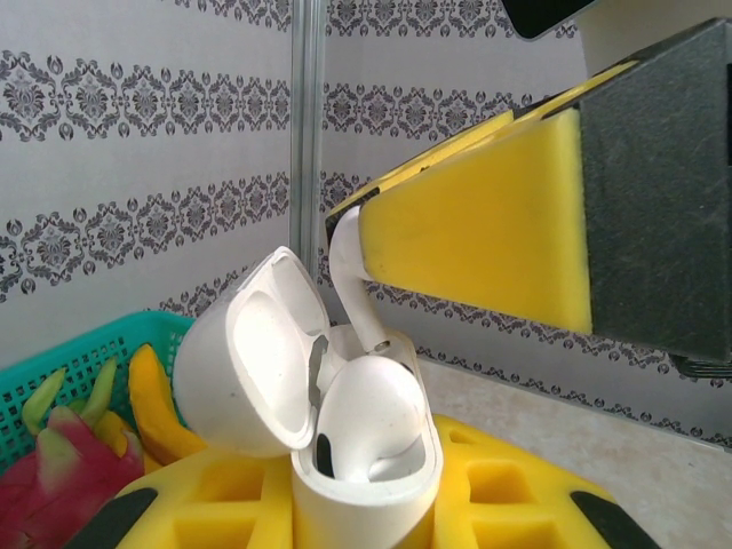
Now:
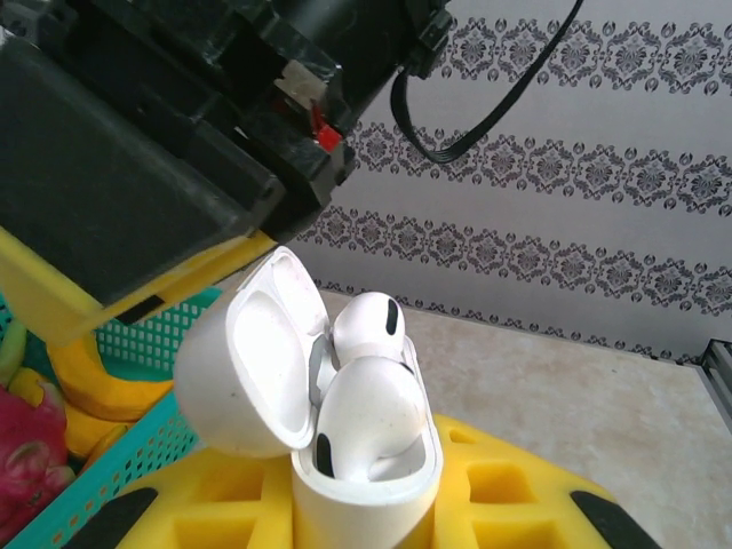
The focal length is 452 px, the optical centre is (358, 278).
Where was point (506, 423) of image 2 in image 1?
hidden
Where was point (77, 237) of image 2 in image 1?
moved
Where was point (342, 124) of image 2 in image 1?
moved
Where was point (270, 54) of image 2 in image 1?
moved
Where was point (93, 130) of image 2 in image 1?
moved
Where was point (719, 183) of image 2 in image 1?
out of view
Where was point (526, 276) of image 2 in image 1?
[593, 349]
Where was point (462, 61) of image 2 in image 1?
hidden
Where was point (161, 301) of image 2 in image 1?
hidden
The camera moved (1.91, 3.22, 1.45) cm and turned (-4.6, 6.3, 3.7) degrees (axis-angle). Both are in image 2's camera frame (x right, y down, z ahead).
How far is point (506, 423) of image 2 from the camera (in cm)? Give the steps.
Same point in image 1: hidden, so can't triangulate
Estimated depth ~ 44.4 cm
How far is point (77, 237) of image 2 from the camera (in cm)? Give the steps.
Same point in image 1: it moved, so can't triangulate
Estimated depth ~ 9.5 cm
